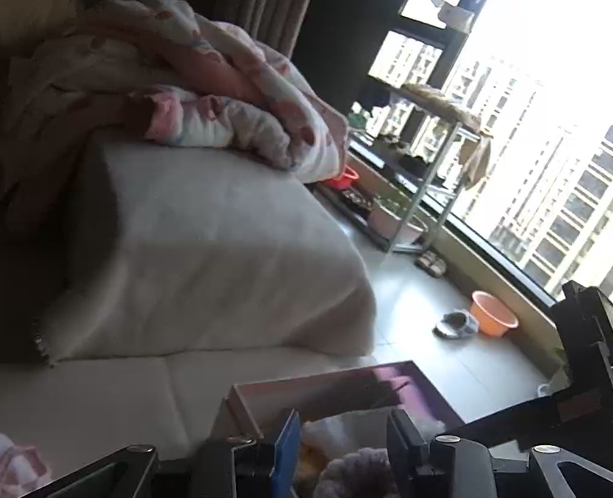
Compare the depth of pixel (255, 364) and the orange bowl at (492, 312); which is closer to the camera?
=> pixel (255, 364)
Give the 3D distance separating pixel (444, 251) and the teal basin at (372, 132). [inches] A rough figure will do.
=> not in the image
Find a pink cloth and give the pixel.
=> (3, 465)
